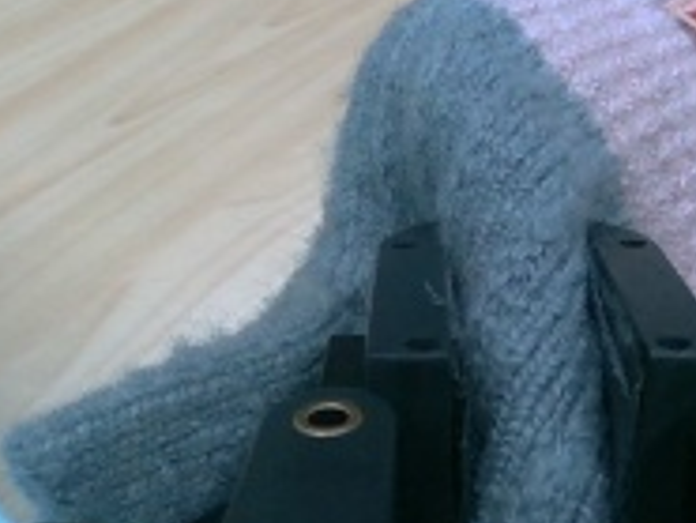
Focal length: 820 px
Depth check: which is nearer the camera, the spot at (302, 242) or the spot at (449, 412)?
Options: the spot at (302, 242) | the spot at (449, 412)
the spot at (449, 412)
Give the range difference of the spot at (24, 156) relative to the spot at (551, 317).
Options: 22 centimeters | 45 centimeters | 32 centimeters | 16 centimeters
22 centimeters
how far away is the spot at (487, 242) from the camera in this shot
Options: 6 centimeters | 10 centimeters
10 centimeters
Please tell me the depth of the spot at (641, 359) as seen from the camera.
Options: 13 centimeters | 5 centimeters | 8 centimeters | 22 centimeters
8 centimeters
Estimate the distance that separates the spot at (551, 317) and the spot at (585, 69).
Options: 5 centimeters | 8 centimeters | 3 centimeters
3 centimeters
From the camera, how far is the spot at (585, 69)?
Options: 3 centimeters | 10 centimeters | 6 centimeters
10 centimeters
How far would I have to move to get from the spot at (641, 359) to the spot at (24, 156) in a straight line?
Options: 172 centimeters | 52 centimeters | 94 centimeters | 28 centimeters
28 centimeters
